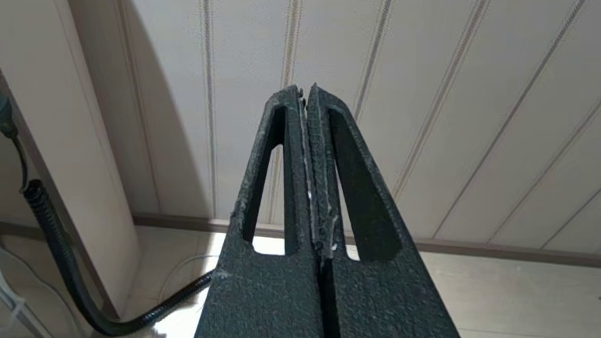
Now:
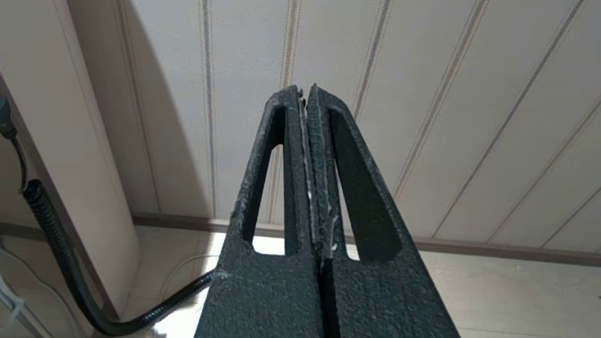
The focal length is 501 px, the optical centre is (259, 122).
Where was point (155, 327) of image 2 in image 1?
[154, 327]
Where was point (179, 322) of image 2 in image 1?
[179, 322]
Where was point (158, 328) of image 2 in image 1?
[158, 328]
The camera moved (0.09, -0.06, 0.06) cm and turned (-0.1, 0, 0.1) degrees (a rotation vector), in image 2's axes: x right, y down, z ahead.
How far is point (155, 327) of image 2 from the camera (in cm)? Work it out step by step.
In image 1: (154, 327)
Lens distortion: small
With the camera's turn undone = (154, 327) rotated by (0.1, 0, -0.1) degrees = (154, 326)
Disparity in x = 154 - 155 = -1 px, too small to triangulate
Estimated depth ≈ 100.2 cm
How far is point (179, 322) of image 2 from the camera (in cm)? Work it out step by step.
In image 1: (179, 322)
Lens distortion: small
With the camera's turn undone = (179, 322) rotated by (0.1, 0, -0.1) degrees = (179, 321)
Disparity in y = 321 - 322 = -1 px, too small to triangulate
Estimated depth ≈ 101.0 cm
